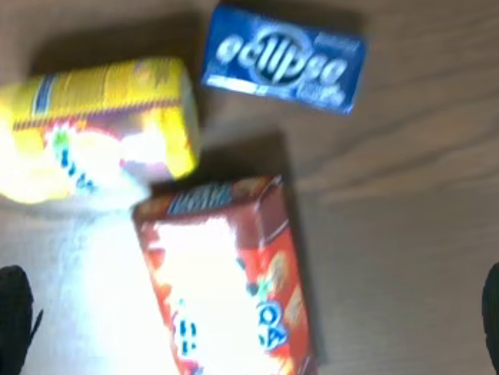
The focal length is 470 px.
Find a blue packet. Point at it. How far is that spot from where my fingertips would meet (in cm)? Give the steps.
Where the fingertips would meet: pixel (249, 301), depth: about 9.5 cm
Blue packet: pixel (275, 59), depth: about 22.6 cm
Ahead = object depth - fingertip depth = 22.6 - 9.5 = 13.1 cm
Right of the fingertips: about 1.2 cm
Down from the fingertips: about -7.0 cm
Distance = sqrt(ahead^2 + right^2 + down^2) = sqrt(13.1^2 + 1.2^2 + (-7.0)^2) = 14.9 cm
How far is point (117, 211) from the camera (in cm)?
26.5
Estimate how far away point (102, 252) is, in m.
0.271
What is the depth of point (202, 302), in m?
0.229
